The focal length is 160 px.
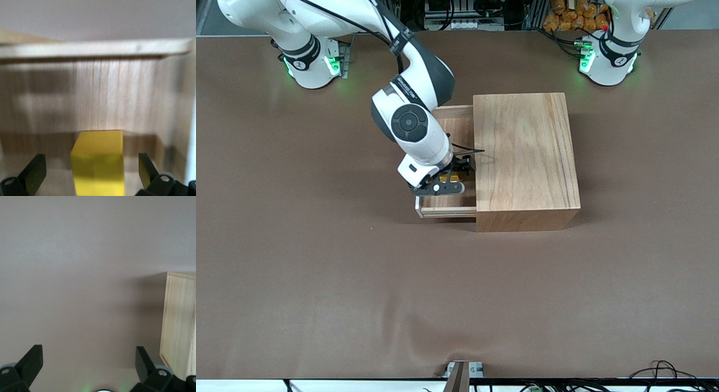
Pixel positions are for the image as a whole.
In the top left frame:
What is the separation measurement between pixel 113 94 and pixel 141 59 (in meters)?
0.050

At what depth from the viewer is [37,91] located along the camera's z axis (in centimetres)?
19.2

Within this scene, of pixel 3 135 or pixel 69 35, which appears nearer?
pixel 3 135

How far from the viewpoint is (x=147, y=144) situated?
0.196 meters

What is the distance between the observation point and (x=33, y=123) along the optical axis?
0.662ft

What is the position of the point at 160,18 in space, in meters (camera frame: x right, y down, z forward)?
(0.101, -0.128, 0.251)

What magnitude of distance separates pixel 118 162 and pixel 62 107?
3.63 inches

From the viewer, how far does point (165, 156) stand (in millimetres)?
179

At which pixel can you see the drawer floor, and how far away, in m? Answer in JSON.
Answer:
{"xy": [58, 173], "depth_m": 0.216}

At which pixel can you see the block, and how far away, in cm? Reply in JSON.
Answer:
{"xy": [99, 163], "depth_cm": 15.2}

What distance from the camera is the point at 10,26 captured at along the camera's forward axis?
300 millimetres

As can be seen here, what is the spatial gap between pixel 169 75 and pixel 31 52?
14.3cm

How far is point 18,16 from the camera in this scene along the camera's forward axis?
29.1 cm

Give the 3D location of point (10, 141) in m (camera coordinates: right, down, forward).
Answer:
(-0.116, 0.057, 0.210)

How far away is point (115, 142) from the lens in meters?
0.166

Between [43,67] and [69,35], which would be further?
[69,35]

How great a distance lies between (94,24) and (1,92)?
182 millimetres

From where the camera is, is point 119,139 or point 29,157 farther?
point 29,157

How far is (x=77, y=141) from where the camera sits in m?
0.174
